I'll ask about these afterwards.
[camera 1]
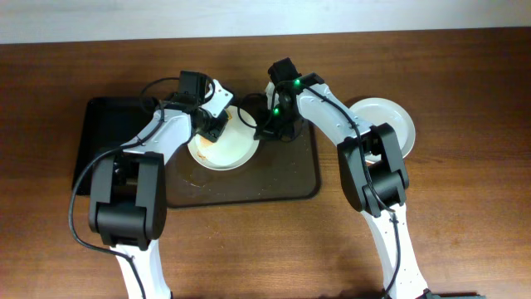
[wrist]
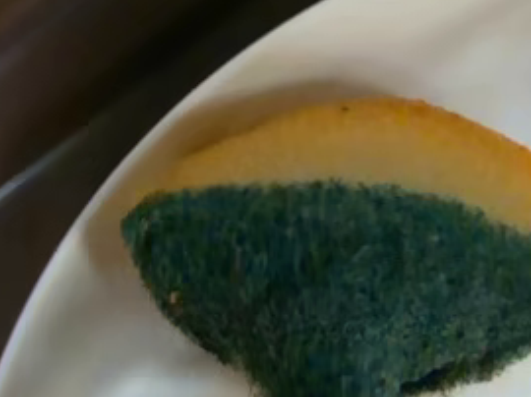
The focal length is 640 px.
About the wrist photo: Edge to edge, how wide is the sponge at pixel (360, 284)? Roughly 4.7 cm.
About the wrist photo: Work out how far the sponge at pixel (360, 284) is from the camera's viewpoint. Roughly 7.1 cm.
